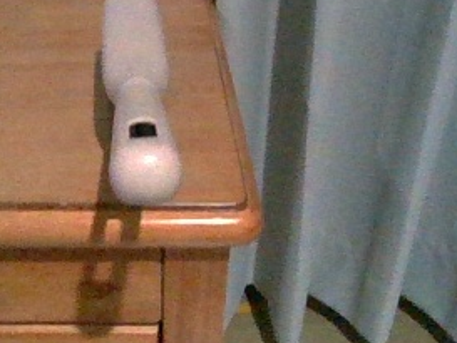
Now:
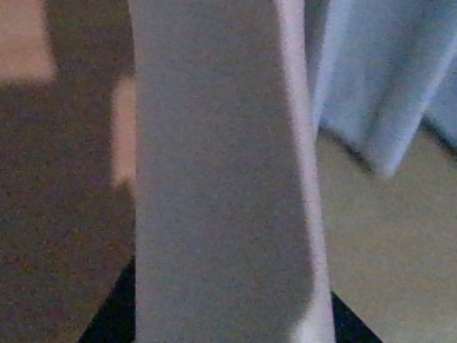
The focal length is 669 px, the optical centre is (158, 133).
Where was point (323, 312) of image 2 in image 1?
on the gripper
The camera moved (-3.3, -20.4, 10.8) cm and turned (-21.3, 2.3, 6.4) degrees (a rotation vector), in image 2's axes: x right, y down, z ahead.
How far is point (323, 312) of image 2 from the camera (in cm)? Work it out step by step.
Match in image 1: it moves with the camera, so can't triangulate
Estimated depth ≈ 7.7 cm
